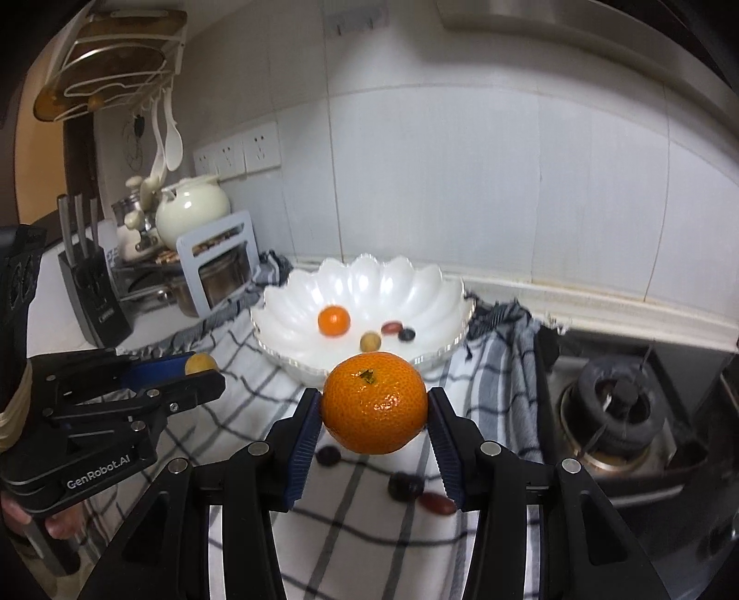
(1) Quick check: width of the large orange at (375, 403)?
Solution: 4.3cm.
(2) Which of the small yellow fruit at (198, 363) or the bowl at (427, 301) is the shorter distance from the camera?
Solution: The small yellow fruit.
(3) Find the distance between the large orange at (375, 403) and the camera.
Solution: 10.2cm.
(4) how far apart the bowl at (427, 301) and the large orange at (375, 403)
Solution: 33.7cm.
